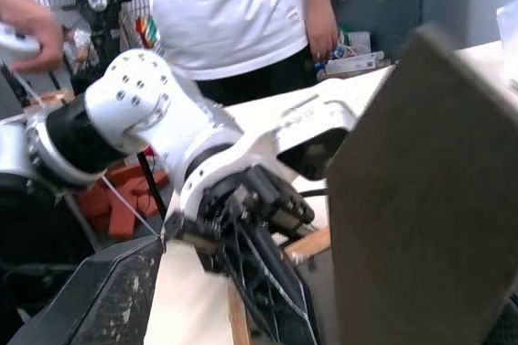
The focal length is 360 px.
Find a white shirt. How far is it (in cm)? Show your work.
Pixel: (218, 34)
Edge pixels: (160, 35), (305, 35)
Apparent size = 305 - 160 = 145 px
Physical size ~ 34.3 cm
Depth = focal length * physical size / apparent size = 360 * 34.3 / 145 = 85.2 cm
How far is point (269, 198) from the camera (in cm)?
17.8
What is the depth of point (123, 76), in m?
0.24
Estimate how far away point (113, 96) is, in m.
0.25
